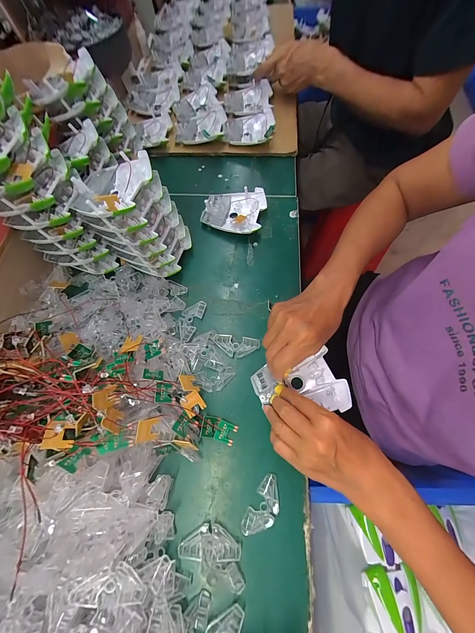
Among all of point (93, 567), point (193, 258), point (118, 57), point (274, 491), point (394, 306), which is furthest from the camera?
point (118, 57)

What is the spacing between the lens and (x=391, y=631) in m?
0.366

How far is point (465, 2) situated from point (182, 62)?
60.1 cm

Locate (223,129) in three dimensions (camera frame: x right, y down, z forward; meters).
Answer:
(-0.030, -0.402, 0.520)

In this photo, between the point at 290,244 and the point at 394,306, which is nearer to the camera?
the point at 394,306

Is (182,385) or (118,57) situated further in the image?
(118,57)

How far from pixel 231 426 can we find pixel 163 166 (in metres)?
0.504

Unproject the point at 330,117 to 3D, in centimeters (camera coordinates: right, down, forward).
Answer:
(26.5, -56.7, 68.7)

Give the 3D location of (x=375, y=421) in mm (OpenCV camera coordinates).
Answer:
(224, 171, 392)

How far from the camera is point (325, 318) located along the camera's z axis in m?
0.279

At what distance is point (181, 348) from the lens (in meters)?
0.348

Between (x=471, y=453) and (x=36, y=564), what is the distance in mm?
453

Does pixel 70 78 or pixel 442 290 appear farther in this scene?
pixel 70 78

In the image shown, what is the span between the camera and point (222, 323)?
375 millimetres

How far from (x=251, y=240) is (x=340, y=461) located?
34.6 cm

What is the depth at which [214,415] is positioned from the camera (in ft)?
1.053

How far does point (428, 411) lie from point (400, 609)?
0.343 metres

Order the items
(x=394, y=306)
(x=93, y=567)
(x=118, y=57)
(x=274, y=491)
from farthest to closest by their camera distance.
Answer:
(x=118, y=57) → (x=394, y=306) → (x=274, y=491) → (x=93, y=567)

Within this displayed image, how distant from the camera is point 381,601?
0.379 metres

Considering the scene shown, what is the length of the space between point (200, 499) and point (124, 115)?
2.057ft

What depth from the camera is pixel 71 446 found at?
0.240 meters

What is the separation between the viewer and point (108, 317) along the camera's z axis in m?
0.365

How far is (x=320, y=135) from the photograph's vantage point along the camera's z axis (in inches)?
28.29
